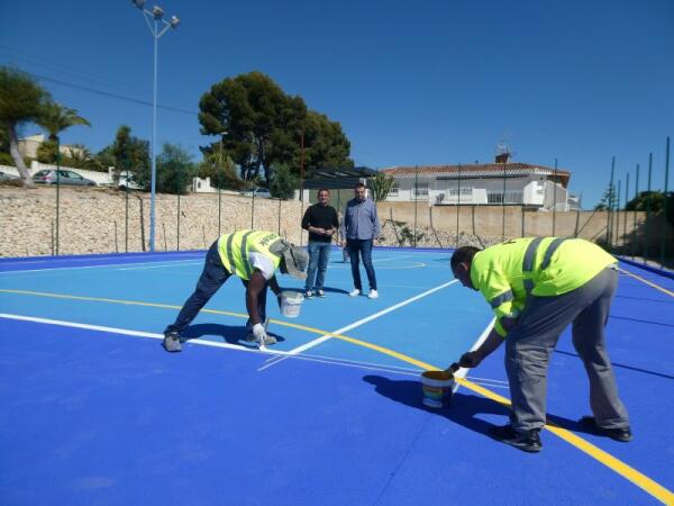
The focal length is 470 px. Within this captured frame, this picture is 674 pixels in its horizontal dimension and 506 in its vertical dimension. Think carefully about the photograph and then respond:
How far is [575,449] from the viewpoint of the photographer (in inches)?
109

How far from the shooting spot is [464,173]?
43438mm

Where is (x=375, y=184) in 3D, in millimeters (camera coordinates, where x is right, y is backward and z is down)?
(3017, -36656, -5291)

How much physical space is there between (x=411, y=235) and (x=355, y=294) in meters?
21.0

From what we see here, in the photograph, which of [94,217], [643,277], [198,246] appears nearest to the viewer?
[643,277]

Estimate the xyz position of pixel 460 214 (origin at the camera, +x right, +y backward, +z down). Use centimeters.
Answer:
(729, -2789, -230)

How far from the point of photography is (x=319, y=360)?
173 inches

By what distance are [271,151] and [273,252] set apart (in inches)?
1552

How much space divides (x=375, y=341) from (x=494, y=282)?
262cm

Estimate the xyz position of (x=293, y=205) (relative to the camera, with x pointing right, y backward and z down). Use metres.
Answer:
(-2.71, -29.47, -2.99)

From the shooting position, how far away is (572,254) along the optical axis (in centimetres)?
266

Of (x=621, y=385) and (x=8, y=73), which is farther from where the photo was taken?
(x=8, y=73)

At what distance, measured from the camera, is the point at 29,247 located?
15828mm

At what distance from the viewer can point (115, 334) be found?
518 cm

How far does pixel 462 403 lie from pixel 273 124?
41.0m

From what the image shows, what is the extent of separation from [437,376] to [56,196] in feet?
57.7

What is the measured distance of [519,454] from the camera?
2.71 m

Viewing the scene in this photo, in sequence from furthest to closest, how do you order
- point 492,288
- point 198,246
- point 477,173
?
point 477,173, point 198,246, point 492,288

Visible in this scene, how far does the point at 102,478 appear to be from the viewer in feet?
7.75

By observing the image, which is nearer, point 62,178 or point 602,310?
point 602,310

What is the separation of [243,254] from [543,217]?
25079 mm

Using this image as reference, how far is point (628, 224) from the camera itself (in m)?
24.5

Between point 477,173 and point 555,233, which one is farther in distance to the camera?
point 477,173
